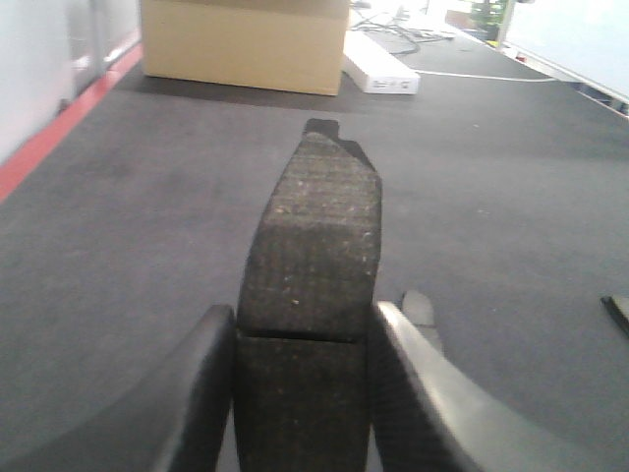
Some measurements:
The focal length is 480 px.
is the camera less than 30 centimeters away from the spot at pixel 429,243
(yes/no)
No.
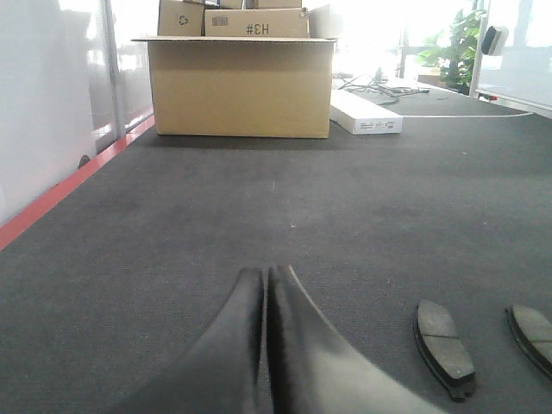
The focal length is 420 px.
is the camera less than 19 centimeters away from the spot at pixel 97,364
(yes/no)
No.
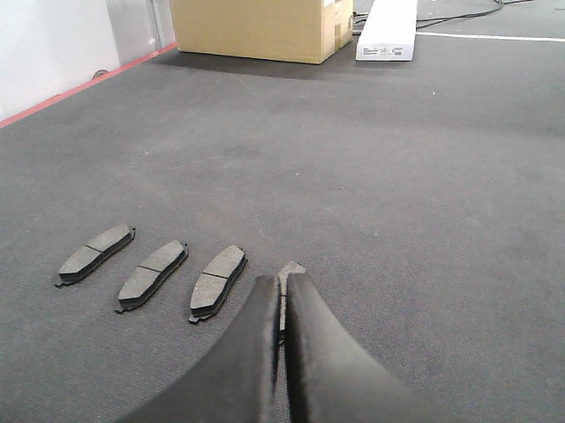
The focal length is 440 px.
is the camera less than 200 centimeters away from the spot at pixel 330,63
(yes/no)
Yes.
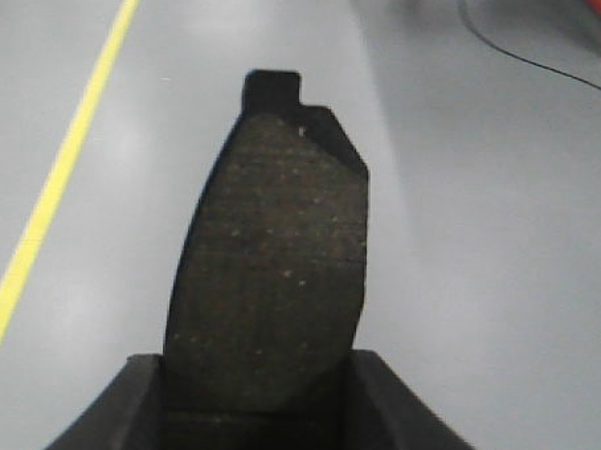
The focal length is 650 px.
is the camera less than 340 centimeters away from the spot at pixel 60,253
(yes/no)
Yes.
